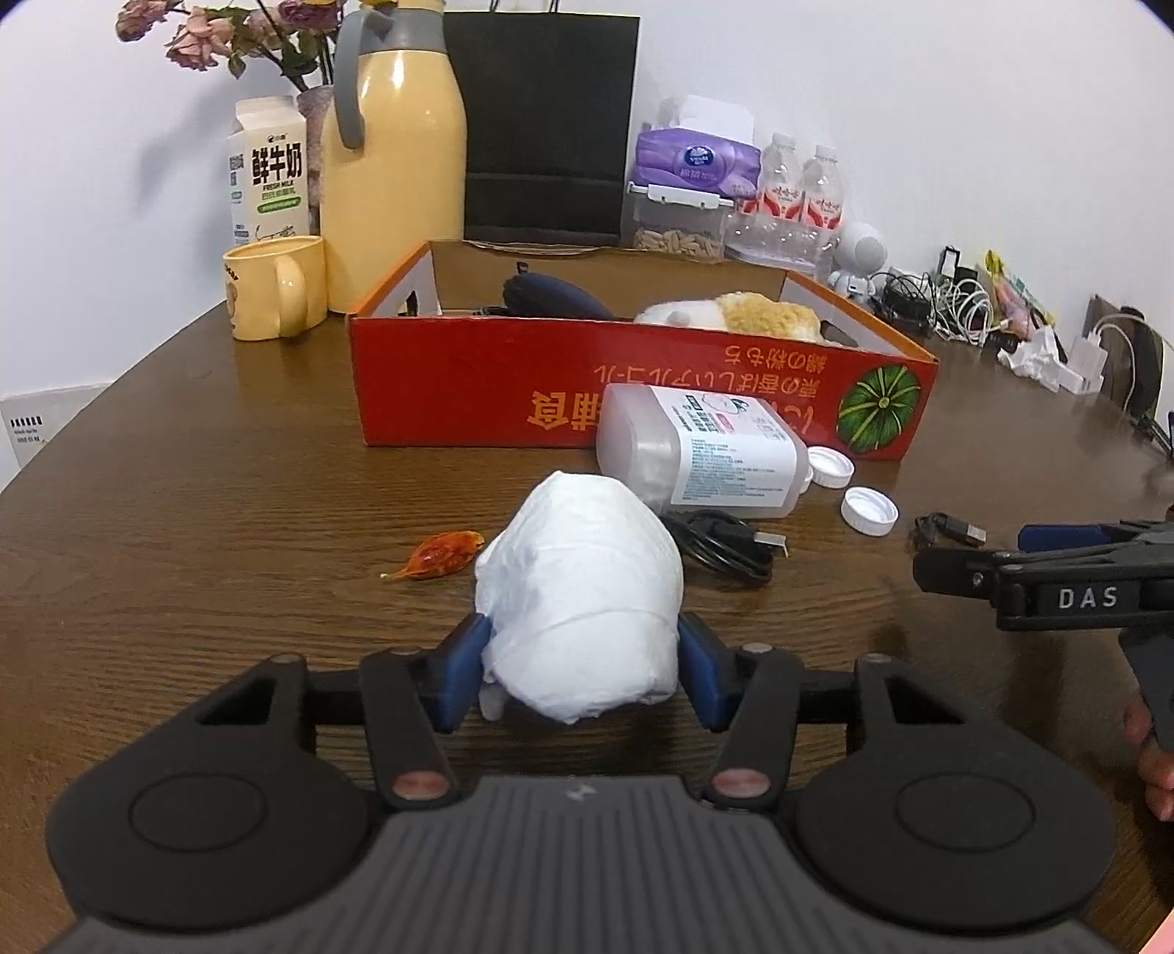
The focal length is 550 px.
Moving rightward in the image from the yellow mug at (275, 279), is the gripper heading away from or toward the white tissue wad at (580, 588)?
toward

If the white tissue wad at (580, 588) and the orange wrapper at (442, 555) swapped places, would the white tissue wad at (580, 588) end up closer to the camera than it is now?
no

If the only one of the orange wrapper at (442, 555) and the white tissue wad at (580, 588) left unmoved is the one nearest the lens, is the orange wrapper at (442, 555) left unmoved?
no

